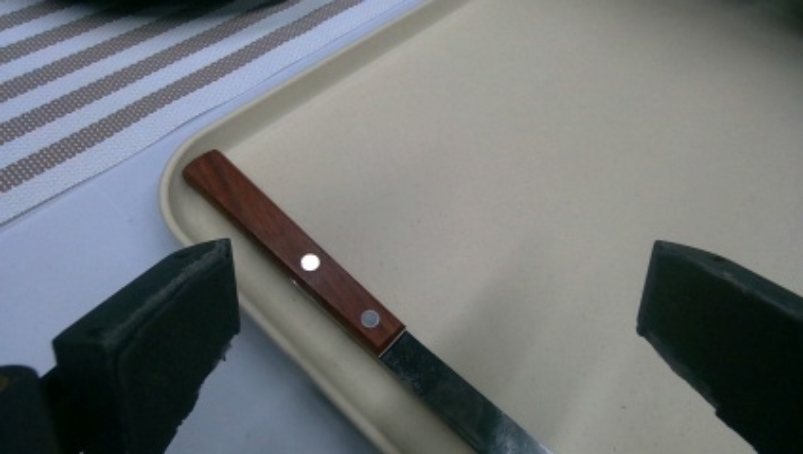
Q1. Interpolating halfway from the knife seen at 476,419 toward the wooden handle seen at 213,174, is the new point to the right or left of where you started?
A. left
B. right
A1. A. left

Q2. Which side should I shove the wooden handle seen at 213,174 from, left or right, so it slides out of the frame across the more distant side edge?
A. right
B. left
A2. B. left

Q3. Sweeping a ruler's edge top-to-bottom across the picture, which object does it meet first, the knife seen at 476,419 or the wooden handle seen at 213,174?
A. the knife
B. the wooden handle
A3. B. the wooden handle

